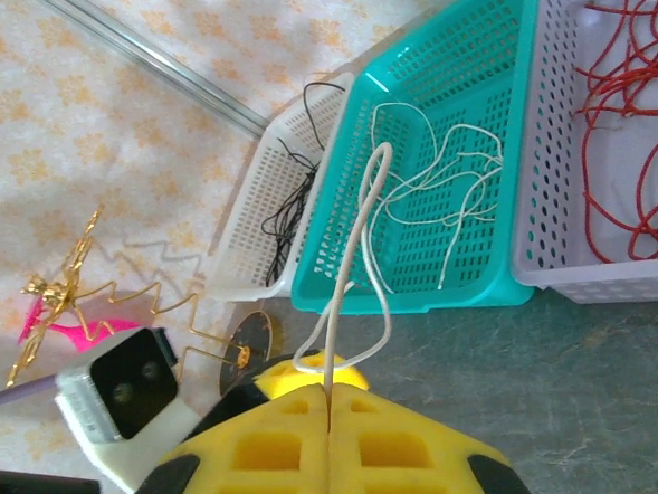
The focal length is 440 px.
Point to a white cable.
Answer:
(351,264)

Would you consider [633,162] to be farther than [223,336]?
No

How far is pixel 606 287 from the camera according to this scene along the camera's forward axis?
0.294 meters

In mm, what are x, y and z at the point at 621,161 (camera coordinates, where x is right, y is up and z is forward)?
(243, 71, 357)

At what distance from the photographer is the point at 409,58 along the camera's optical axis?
0.543 metres

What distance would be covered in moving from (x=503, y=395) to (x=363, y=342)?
0.625ft

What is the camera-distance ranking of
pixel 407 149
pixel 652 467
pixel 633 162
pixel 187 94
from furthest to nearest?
1. pixel 187 94
2. pixel 407 149
3. pixel 633 162
4. pixel 652 467

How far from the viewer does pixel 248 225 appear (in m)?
0.763

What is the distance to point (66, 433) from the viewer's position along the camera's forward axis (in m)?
0.651

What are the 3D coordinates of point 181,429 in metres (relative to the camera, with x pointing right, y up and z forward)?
(-0.075, -0.092, 0.221)

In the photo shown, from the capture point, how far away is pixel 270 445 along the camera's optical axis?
2.81 inches

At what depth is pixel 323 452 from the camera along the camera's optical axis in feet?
0.212

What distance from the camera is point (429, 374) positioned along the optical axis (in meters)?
0.427

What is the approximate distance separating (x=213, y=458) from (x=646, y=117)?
0.426m

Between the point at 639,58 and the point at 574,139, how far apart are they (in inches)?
3.47

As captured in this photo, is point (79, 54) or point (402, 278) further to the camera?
point (79, 54)

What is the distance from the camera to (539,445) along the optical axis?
323 mm

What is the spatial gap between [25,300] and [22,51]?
374mm
